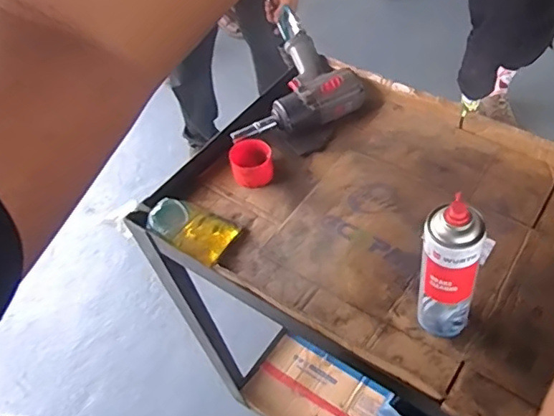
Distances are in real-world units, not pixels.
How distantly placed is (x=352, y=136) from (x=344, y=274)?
27.1cm

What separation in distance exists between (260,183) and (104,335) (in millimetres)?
1107

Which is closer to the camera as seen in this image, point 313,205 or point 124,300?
point 313,205

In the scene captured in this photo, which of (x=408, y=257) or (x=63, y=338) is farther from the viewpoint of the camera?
(x=63, y=338)

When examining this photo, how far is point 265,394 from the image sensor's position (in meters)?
1.458

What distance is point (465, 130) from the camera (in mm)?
871

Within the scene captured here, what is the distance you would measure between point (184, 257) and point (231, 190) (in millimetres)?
138

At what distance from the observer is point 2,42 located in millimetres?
232

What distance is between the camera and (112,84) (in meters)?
0.253

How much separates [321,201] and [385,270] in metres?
0.162

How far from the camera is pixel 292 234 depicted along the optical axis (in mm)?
816

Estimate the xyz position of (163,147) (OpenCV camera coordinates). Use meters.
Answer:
(-0.442, -0.243, 2.232)

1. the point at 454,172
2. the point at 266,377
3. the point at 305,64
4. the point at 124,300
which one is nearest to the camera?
the point at 454,172

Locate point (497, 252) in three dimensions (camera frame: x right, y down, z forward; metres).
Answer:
(0.316, 0.064, 0.728)

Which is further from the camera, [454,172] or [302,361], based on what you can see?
[302,361]

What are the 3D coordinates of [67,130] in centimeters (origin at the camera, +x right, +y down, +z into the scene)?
(-8.7, -3.3, 24.3)

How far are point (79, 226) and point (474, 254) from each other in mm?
1732

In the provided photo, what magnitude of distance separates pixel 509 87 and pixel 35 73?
6.311ft

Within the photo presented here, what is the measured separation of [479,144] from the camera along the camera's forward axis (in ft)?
2.777

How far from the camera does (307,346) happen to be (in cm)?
148.8

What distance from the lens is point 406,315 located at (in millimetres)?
705

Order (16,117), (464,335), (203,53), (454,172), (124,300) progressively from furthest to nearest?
(124,300)
(203,53)
(454,172)
(464,335)
(16,117)

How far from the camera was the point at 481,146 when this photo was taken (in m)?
0.844
